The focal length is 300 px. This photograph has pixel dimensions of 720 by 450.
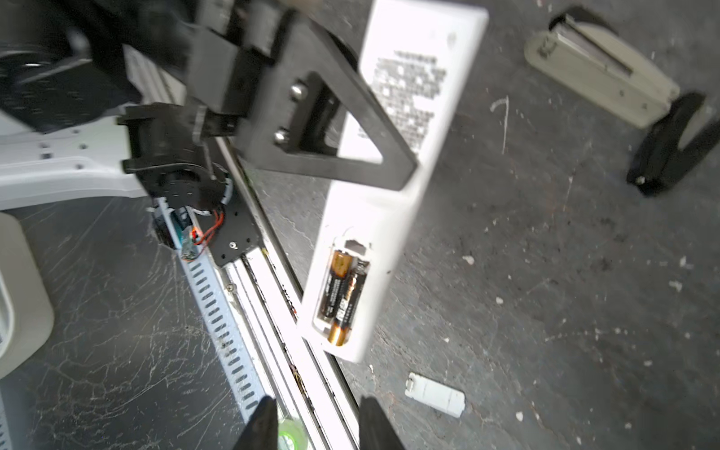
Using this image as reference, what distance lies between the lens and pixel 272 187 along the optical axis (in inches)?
16.14

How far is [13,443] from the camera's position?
1.150ft

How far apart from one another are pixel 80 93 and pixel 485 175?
389 mm

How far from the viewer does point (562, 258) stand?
0.370 metres

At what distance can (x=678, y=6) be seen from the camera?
420mm

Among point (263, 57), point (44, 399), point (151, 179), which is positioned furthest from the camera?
point (44, 399)

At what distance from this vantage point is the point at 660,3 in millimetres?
422

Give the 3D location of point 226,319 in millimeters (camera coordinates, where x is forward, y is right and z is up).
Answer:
(373, -177, -117)

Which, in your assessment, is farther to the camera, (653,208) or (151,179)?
(653,208)

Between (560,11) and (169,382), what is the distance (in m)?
0.671

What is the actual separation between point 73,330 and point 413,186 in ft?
1.714

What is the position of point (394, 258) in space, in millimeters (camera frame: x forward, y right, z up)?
(165, 17, -18)

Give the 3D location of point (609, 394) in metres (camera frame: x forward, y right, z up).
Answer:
(0.341, 0.251, -0.163)

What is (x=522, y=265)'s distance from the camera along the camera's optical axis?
370 millimetres

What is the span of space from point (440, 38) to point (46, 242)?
603mm

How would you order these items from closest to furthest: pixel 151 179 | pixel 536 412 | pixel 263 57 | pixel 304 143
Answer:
pixel 263 57
pixel 304 143
pixel 151 179
pixel 536 412

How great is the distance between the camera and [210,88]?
0.123m

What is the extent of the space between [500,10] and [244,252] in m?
0.452

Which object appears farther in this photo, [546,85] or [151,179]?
[546,85]

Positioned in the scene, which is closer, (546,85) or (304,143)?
(304,143)

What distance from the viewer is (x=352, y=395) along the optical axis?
0.353 meters

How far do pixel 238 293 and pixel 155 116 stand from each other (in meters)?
0.217

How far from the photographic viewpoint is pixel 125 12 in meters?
0.149
